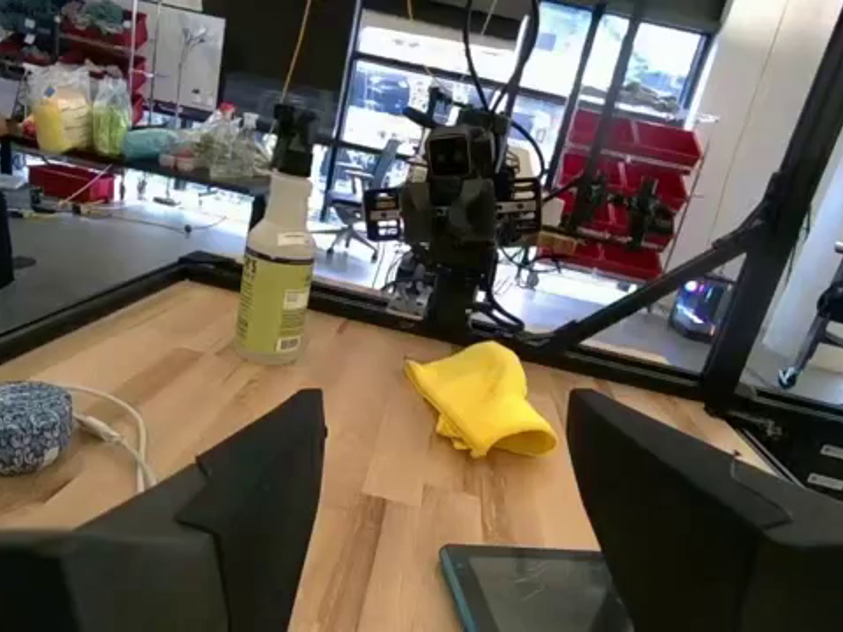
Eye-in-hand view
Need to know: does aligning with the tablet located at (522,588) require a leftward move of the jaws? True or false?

False.

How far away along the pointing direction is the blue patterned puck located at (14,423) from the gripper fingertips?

0.206 m more.

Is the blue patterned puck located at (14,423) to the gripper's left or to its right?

My answer: left.

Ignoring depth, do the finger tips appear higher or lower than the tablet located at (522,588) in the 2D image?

In the 2D image, the finger tips appear higher than the tablet located at (522,588).

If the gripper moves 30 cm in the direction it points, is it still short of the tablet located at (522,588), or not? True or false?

False.

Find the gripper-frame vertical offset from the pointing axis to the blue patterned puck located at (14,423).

You'd move 0.121 m down.

